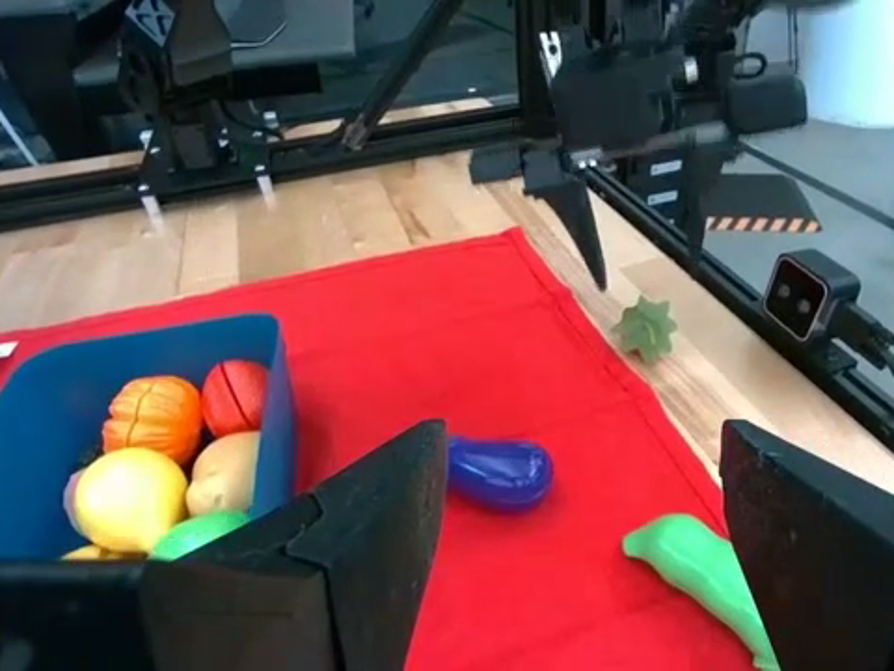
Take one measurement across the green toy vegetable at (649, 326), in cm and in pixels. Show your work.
Physical size ≈ 3.6 cm
Edges: (633, 351), (665, 303)
Apparent size = sqrt((665 - 633)^2 + (351 - 303)^2) = 58 px
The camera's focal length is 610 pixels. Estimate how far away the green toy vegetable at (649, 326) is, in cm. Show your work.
Depth = focal length * physical size / apparent size = 610 * 3.6 / 58 = 37.9 cm
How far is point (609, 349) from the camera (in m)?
0.393
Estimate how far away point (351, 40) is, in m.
0.884
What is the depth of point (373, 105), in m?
0.626
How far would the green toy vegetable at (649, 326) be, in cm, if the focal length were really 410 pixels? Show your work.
Depth = focal length * physical size / apparent size = 410 * 3.6 / 58 = 25.4 cm
